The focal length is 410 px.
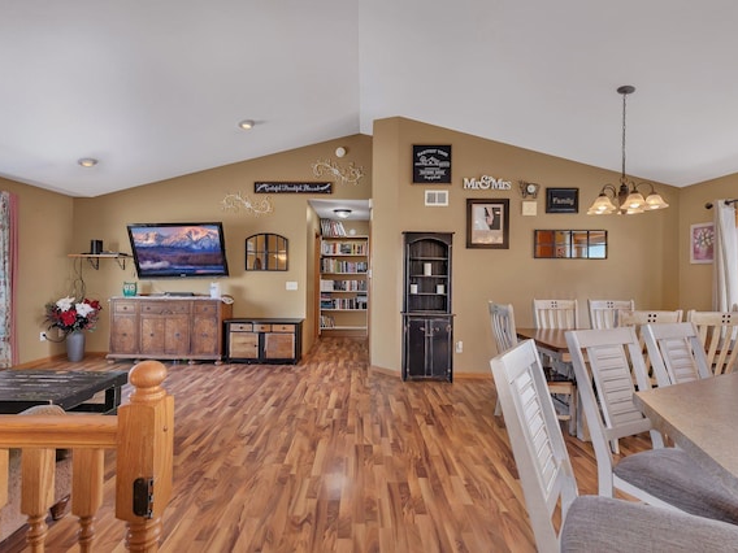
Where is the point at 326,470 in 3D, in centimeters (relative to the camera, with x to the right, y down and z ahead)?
(-26, 120, 253)

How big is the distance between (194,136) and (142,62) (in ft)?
5.27

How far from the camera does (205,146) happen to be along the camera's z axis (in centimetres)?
522

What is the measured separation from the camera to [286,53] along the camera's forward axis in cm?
360

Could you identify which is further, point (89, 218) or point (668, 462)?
point (89, 218)

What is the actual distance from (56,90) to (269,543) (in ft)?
12.7

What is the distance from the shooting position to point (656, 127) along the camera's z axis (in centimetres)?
404

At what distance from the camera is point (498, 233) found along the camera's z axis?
5.17m

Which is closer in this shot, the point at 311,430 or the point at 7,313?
the point at 311,430

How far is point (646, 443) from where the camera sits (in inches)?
119

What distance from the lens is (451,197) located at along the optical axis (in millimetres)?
5153

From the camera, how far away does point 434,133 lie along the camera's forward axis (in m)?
5.16

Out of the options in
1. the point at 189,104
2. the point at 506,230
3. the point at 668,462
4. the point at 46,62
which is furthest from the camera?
the point at 506,230

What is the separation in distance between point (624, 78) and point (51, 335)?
727cm

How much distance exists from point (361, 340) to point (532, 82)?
5337 millimetres

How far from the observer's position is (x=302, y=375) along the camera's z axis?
16.6 ft

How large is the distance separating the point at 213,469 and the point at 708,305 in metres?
5.42

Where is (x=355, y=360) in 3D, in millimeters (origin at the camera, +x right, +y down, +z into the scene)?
(-205, 1231, 6043)

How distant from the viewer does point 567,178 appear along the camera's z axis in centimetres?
517

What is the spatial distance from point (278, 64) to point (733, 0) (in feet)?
10.6

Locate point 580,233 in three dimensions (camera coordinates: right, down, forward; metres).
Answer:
(2.61, -0.54, 5.18)

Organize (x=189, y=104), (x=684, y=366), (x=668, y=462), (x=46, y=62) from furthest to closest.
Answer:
1. (x=189, y=104)
2. (x=46, y=62)
3. (x=684, y=366)
4. (x=668, y=462)
